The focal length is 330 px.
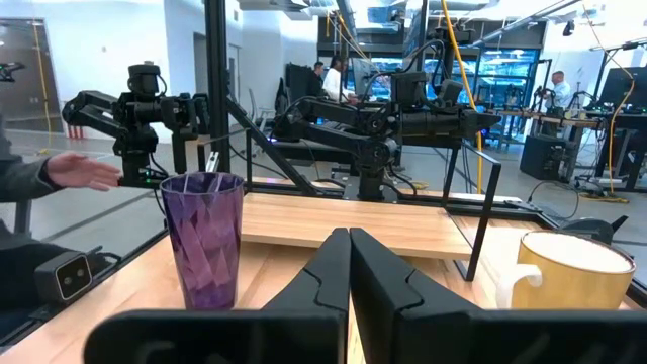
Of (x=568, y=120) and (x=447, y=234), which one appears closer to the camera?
(x=447, y=234)

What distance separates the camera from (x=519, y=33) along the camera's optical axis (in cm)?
494.8

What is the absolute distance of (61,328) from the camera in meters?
0.348

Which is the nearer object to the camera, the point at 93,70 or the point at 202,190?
the point at 202,190

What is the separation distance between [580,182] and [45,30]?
714.5 centimetres

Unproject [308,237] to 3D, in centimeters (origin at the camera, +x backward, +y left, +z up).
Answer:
(-50.5, 1.9, -8.2)

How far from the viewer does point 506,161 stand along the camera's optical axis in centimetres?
501.4

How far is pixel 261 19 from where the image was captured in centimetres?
488.6

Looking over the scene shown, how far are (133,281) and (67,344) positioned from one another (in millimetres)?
112

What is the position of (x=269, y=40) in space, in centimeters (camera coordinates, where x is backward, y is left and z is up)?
(-495.9, 78.9, 217.0)

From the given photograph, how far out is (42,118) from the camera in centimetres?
453.3

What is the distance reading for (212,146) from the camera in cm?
77.1

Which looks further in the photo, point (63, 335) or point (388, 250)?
point (63, 335)

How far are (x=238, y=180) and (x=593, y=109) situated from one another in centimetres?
489.9

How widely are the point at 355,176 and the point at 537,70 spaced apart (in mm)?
5333

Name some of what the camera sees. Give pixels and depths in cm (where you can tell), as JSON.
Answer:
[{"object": "shelf", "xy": [356, 214], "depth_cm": 60.5}, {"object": "purple cup", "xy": [202, 240], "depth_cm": 34.4}, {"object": "mug", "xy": [561, 273]}]

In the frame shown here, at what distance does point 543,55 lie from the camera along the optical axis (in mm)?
4944

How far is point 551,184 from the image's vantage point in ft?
13.124
